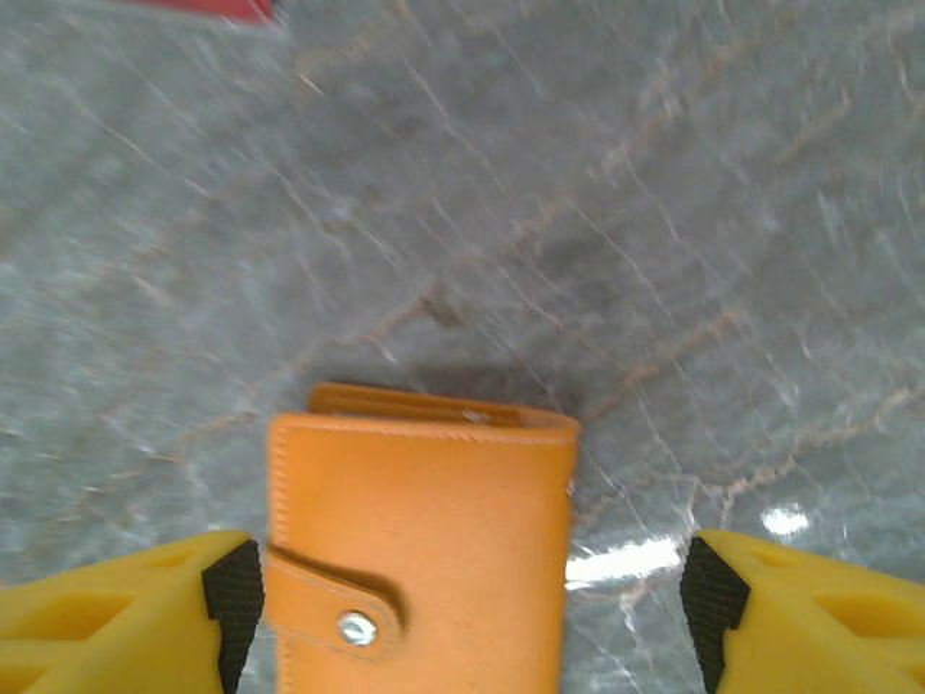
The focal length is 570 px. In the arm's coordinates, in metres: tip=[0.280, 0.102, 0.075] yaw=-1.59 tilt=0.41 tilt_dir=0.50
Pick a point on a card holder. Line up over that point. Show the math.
Card holder: pixel (428, 535)
Spot straight below the gripper: (508, 471)
Gap right in the image ≈ -0.020 m
Gap up in the image ≈ -0.017 m
Image right, in the arm's axes = (cos(yaw), sin(yaw)) = (cos(-1.59), sin(-1.59)) = (-0.019, -1.000)
Image up, in the arm's axes = (-sin(yaw), cos(yaw)) = (1.000, -0.019)
Move = gap right × image right + gap up × image up = -0.020 × (-0.019, -1.000) + (-0.017) × (1.000, -0.019) = (-0.017, 0.020) m
Target = tip + move = (0.280, 0.102) + (-0.017, 0.020) = (0.263, 0.122) m
Distance to move = √((-0.017)² + 0.020²) = 0.026 m
Already lined up (within 0.02 m)? 0.026 ≥ 0.02, so no
